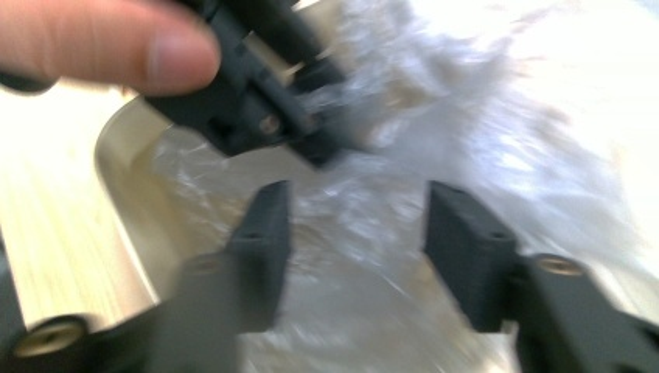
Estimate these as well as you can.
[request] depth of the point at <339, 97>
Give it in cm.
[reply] Approximately 16.2 cm.
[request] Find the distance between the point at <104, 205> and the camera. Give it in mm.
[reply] I'd estimate 279 mm.
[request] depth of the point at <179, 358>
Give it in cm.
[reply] Roughly 4.8 cm from the viewpoint.
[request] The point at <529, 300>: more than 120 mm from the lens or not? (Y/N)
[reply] N.
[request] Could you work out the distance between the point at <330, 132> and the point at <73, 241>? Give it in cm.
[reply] ~25.1 cm
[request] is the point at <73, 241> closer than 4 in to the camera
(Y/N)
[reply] N.
